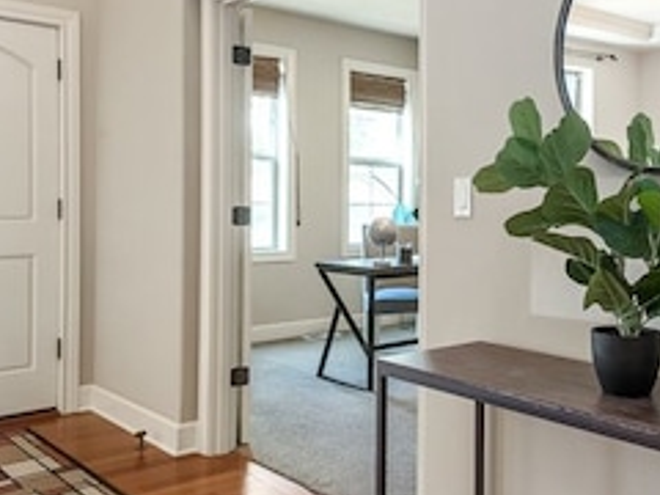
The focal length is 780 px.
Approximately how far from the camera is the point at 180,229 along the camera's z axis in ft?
11.5

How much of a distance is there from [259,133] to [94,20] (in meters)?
2.13

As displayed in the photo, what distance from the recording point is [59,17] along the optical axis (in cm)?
419

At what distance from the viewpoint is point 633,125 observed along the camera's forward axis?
1.58m

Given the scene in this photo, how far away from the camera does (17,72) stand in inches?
162

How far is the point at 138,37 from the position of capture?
3.85 metres

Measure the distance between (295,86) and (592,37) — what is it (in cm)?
467

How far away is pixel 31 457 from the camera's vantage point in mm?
3617

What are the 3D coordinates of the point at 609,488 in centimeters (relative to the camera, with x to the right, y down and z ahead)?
(66, 56, 176)

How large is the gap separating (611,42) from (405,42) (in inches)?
210

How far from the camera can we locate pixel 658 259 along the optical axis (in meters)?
1.38

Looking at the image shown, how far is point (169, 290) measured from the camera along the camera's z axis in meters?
3.61

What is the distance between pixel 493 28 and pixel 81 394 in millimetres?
3162

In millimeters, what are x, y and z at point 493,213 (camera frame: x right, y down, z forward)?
(445, -93, 2035)

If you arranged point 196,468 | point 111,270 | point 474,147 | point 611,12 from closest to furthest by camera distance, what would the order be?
point 611,12
point 474,147
point 196,468
point 111,270

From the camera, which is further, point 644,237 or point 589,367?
point 589,367

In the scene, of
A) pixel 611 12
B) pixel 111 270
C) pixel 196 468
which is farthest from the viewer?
pixel 111 270

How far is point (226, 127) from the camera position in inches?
136

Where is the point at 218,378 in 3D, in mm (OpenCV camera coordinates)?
(-441, 549, 3514)

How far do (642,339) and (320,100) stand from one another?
205 inches

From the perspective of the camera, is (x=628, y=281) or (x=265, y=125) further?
(x=265, y=125)

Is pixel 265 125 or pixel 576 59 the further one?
pixel 265 125

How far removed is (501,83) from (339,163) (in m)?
4.62
